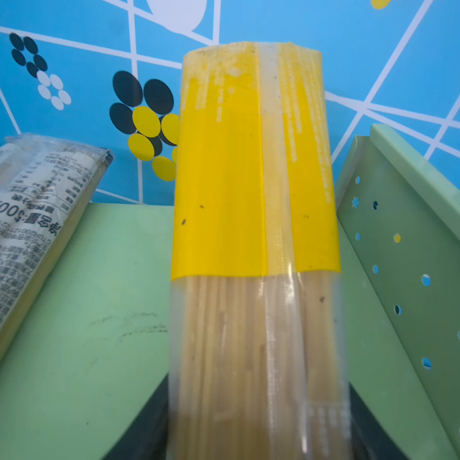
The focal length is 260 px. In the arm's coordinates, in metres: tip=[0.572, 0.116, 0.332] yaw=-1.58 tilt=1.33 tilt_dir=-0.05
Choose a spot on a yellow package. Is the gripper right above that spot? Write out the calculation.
Yellow package: at (254, 199)
Where the gripper would land: (230, 409)
Offset right in the image ≈ -0.006 m (measured parallel to the ground, though from here the point appears right of the landing spot)
Offset up in the image ≈ 0.029 m
Image right, in the arm's axes = (cos(yaw), sin(yaw)) = (cos(-1.58), sin(-1.58)) = (-0.009, -1.000)
Image up, in the arm's axes = (-sin(yaw), cos(yaw)) = (1.000, -0.009)
Move = offset right · image right + offset up · image up = -0.006 · (-0.009, -1.000) + 0.029 · (1.000, -0.009) = (0.029, 0.006) m
Target = tip + move = (0.572, 0.116) + (0.029, 0.006) = (0.601, 0.122) m
Length of the move = √(0.029² + 0.006²) = 0.030 m
Lined up (within 0.02 m)? 0.030 ≥ 0.02, so no
